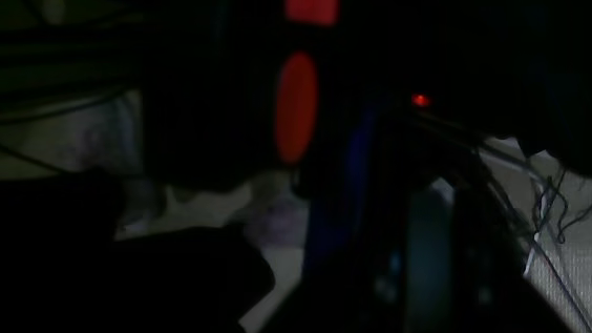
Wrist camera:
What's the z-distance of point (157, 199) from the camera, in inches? 42.5 in
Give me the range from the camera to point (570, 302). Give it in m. 0.857 m
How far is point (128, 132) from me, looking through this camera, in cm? 105.1 cm
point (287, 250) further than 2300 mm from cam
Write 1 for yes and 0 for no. 0
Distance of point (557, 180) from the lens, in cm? 83.3 cm
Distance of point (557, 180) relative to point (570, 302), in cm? 20.9 cm
